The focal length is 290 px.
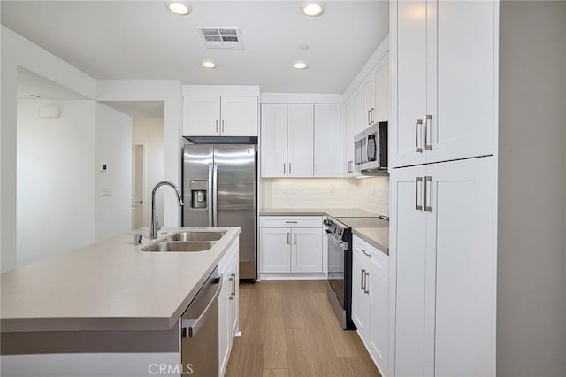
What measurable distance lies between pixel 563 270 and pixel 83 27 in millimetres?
3295

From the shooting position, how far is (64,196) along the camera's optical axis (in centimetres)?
358

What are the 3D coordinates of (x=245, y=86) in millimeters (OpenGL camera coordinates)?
(-488, 1325, -3744)

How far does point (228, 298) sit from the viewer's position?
184cm

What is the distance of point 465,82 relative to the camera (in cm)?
98

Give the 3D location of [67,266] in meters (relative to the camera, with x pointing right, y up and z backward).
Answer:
(-0.92, -0.34, -1.24)

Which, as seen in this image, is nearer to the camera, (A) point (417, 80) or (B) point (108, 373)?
(B) point (108, 373)

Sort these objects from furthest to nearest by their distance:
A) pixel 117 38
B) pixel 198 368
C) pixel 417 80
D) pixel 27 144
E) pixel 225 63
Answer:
pixel 27 144, pixel 225 63, pixel 117 38, pixel 417 80, pixel 198 368

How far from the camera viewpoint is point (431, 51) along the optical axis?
1198 millimetres

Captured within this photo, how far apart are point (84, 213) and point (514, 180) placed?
418 cm

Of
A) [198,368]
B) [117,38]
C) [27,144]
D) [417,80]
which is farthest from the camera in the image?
[27,144]

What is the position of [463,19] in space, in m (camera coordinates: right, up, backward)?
(0.62, 0.58, -0.99)

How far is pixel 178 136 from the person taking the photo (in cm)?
362

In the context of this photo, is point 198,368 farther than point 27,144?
No

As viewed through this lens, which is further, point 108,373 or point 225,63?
point 225,63

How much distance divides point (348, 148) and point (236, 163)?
4.74ft

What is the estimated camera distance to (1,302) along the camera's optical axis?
0.87 metres

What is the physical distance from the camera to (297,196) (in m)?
4.32

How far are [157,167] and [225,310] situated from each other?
17.0 feet

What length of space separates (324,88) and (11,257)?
3.72 meters

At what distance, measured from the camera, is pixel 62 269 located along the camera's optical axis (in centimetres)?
119

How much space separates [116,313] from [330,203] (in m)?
3.71

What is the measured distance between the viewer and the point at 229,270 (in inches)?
74.3
